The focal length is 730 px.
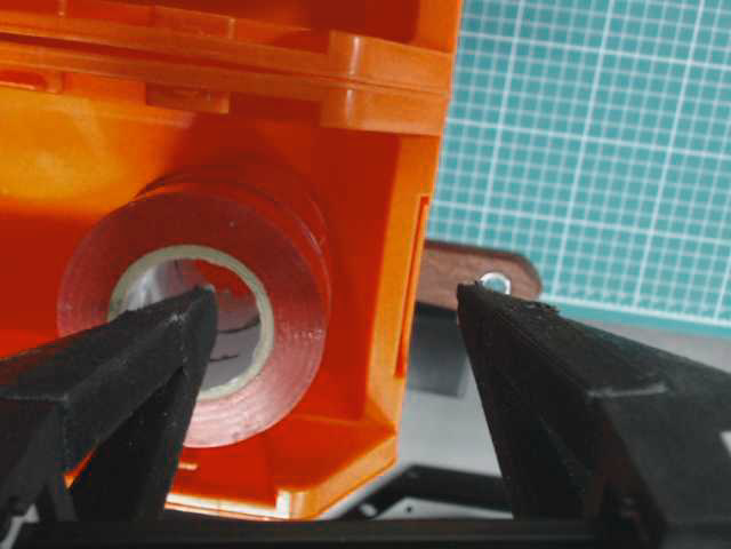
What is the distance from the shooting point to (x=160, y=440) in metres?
0.133

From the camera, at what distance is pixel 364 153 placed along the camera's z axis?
0.209 metres

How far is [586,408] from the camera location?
9.4 centimetres

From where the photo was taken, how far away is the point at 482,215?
45.1 cm

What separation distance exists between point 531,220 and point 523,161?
36mm

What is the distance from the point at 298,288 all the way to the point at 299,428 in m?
0.057

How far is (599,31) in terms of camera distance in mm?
416

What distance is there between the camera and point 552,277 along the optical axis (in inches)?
17.89

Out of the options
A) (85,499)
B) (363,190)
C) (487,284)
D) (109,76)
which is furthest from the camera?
(487,284)

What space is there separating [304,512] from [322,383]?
2.04 inches

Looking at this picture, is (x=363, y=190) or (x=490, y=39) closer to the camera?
(x=363, y=190)

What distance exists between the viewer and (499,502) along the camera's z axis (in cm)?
47.8

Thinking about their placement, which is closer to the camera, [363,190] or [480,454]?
[363,190]

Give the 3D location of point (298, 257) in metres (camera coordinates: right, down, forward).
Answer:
(-0.011, -0.003, 0.158)

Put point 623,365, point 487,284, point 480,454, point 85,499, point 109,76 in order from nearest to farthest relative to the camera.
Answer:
point 623,365 < point 85,499 < point 109,76 < point 487,284 < point 480,454

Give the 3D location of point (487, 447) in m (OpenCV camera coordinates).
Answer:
(0.088, 0.115, 0.471)

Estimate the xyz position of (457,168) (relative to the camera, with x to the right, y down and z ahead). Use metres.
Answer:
(0.065, -0.062, 0.444)

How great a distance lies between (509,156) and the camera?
439 millimetres

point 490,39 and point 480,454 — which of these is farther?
point 480,454

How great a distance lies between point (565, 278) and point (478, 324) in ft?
1.066

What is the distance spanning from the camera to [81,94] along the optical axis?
0.515 ft

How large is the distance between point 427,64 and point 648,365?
0.094m
